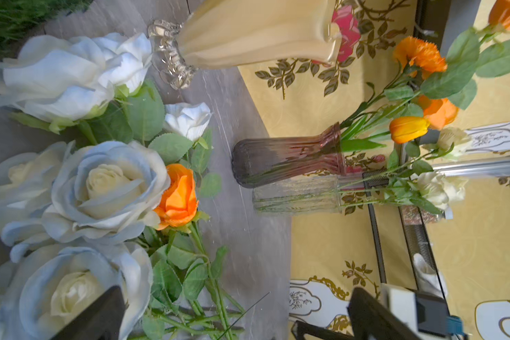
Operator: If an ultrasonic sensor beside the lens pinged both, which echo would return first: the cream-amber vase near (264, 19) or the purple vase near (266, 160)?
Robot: The cream-amber vase
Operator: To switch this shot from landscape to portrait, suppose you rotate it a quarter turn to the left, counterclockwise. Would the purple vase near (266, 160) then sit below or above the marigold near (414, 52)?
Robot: Below
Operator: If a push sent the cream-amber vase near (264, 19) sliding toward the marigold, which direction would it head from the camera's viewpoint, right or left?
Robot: Right
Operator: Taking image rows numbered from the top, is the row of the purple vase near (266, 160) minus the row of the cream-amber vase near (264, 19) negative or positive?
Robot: Positive
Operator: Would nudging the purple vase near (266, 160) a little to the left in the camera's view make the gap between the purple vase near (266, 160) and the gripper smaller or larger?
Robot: Smaller
